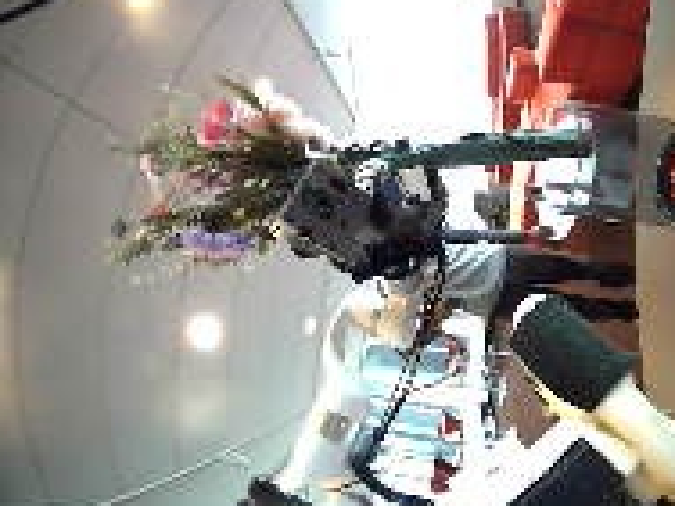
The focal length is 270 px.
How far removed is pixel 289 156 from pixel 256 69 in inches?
112.66

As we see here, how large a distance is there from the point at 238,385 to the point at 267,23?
375.9 cm

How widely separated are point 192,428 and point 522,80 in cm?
398.2

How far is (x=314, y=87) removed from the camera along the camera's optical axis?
345.5 cm

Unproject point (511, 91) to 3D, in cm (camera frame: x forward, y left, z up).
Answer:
(183.9, -145.5, 145.0)

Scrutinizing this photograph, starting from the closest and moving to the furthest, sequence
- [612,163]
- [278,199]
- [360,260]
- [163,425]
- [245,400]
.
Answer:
[612,163] < [278,199] < [360,260] < [163,425] < [245,400]

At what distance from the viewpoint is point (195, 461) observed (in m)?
1.83

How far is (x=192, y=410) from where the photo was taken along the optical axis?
191.1 centimetres

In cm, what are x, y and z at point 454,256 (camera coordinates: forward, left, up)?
(110.9, -50.4, -1.4)

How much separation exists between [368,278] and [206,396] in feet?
7.68

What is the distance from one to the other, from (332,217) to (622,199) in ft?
0.89

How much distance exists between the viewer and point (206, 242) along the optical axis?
28.3 cm

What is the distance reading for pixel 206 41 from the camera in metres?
1.83

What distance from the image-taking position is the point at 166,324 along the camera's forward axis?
1.81m

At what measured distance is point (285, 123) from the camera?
0.30 metres

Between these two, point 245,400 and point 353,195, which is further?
point 245,400

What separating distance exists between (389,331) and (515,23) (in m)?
4.52

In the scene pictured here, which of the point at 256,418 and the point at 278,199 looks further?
the point at 256,418

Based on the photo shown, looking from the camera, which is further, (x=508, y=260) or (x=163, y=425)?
(x=163, y=425)

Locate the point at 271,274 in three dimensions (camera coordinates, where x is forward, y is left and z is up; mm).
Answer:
(2865, 704, -223)

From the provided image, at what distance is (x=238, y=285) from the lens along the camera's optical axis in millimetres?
2466

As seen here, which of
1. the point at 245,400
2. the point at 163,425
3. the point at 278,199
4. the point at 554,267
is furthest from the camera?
the point at 245,400

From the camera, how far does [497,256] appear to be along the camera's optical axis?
1009 millimetres
